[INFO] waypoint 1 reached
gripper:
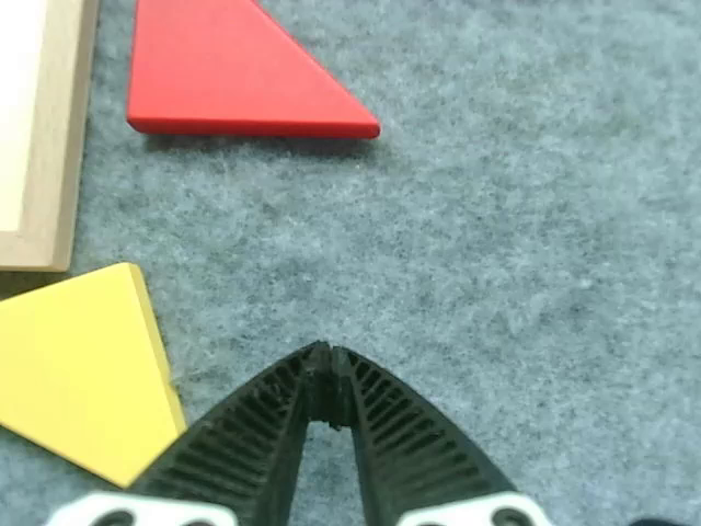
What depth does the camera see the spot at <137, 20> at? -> 5.3 in
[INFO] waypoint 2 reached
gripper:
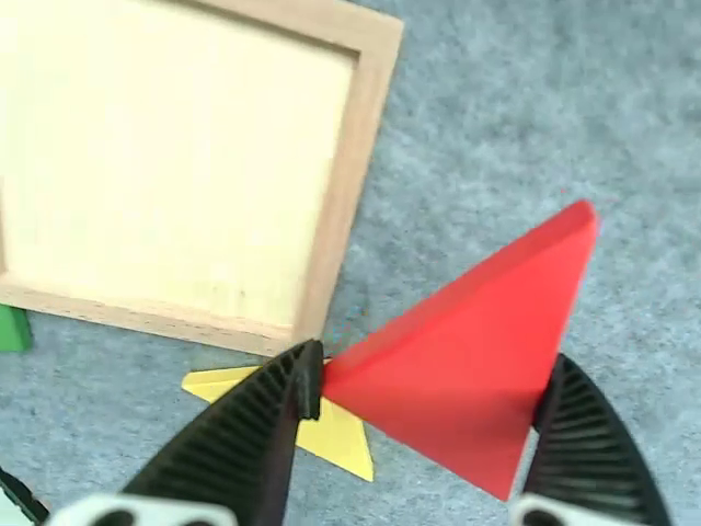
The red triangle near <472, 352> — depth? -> 4.1 in
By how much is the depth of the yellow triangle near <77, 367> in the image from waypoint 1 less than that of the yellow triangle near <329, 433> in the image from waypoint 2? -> 3.5 in
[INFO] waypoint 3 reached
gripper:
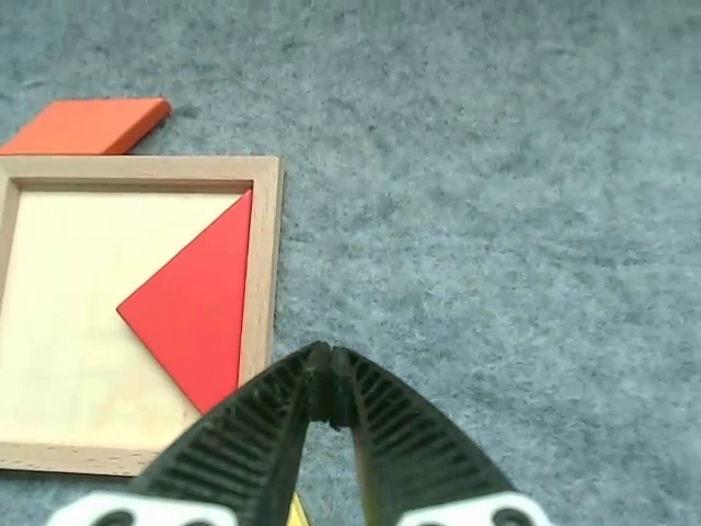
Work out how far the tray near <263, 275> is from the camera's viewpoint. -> 7.3 in
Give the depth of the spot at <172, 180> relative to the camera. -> 7.8 in
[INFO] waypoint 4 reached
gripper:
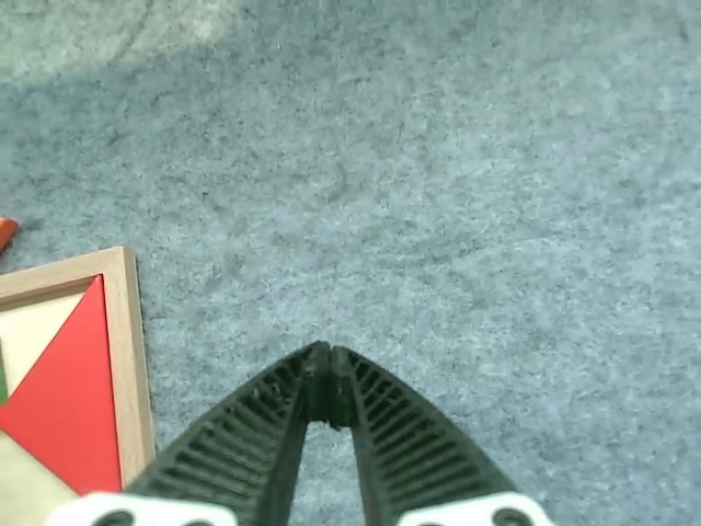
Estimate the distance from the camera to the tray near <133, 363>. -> 7.5 in
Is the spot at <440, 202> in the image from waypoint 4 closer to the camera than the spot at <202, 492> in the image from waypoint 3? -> no
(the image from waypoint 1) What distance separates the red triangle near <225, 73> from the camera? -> 5.2 in
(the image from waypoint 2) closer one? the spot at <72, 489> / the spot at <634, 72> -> the spot at <634, 72>
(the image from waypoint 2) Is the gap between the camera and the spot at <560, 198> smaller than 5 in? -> no
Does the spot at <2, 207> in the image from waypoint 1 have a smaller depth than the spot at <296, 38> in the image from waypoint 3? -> yes
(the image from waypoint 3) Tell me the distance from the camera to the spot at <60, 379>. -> 7.5 in
